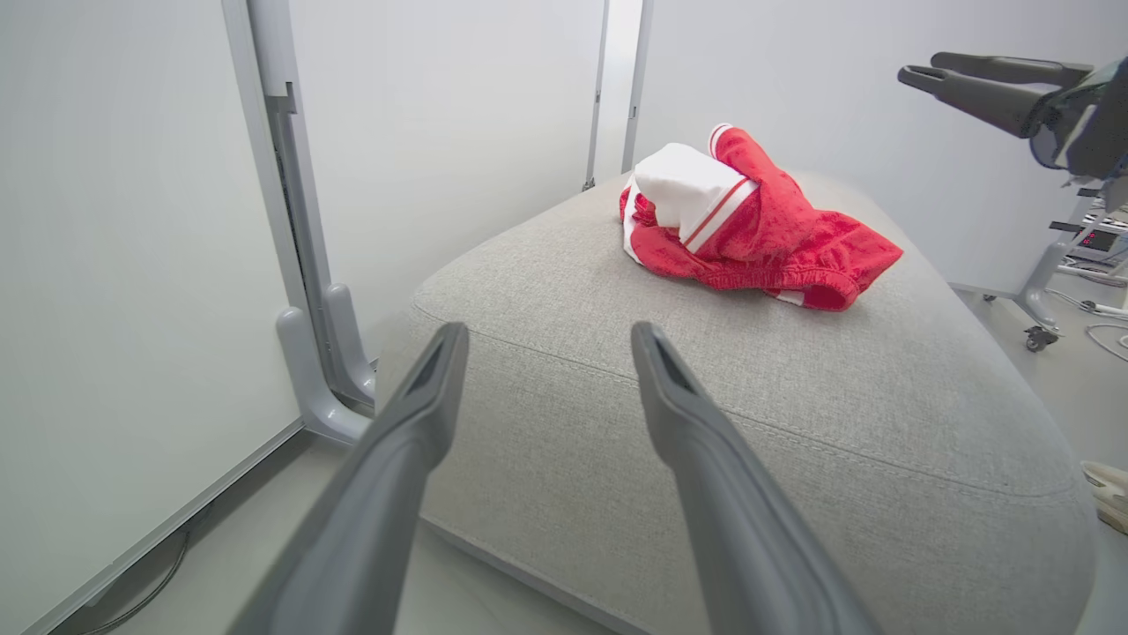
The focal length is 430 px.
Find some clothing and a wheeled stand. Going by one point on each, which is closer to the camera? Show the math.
Clothing: pixel (758, 239), depth ≈ 31.5 cm
Wheeled stand: pixel (1040, 300), depth ≈ 112.9 cm
Depths: 31.5 < 112.9
Closer to the camera: clothing
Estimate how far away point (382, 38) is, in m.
0.571
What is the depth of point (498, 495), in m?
0.360
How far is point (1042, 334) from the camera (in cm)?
105.3
